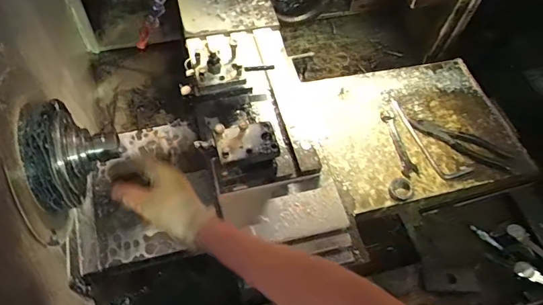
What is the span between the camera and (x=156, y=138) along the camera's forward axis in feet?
2.752

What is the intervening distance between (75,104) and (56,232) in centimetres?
36.4

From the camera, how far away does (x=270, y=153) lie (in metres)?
0.611

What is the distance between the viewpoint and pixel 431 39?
3.717 ft

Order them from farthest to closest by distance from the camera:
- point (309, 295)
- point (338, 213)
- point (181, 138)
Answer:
1. point (181, 138)
2. point (338, 213)
3. point (309, 295)

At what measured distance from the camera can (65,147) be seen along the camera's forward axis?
58.0cm

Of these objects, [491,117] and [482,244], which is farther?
[482,244]

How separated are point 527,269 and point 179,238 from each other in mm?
766

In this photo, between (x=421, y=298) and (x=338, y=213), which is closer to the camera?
(x=338, y=213)

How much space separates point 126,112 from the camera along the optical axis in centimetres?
111.9

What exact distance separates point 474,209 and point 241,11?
67.6 cm

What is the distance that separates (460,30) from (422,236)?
1.645ft

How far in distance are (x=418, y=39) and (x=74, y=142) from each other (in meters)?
0.989

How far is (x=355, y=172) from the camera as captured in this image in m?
0.795

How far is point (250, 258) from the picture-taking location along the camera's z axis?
49.2 cm

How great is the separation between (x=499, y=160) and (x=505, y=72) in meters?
0.218

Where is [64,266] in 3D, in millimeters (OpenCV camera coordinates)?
(-319, 176, 630)

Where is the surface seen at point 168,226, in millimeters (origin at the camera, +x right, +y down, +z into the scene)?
(-122, 88, 483)

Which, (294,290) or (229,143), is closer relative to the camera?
(294,290)

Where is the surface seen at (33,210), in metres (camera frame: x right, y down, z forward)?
(-0.319, 0.078, 0.549)

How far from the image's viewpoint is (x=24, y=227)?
0.513 m

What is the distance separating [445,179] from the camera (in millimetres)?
801

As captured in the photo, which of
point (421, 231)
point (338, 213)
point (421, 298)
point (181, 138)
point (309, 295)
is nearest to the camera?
point (309, 295)
